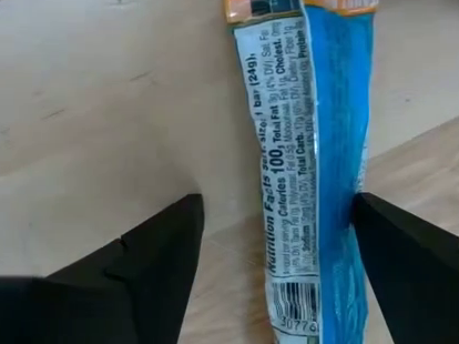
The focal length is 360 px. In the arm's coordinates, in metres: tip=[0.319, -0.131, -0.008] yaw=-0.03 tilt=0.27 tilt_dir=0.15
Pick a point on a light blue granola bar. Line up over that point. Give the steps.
Light blue granola bar: at (309, 157)
Going straight down, the gripper lands at: (280, 211)
Offset right in the picture ~ 0.003 m
Offset up in the picture ~ 0.022 m
Picture right, in the arm's axes = (cos(yaw), sin(yaw)) = (cos(-0.03), sin(-0.03)) = (1.000, -0.030)
Picture up, in the arm's axes = (-sin(yaw), cos(yaw)) = (0.030, 1.000)
Move = offset right * picture right + offset up * picture up = 0.003 * (1.000, -0.030) + 0.022 * (0.030, 1.000) = (0.004, 0.022) m
Target = tip + move = (0.319, -0.131) + (0.004, 0.022) = (0.323, -0.109) m
Distance to move = sqrt(0.004**2 + 0.022**2) = 0.022 m
Already lined up (within 0.02 m)? 0.022 >= 0.02, so no
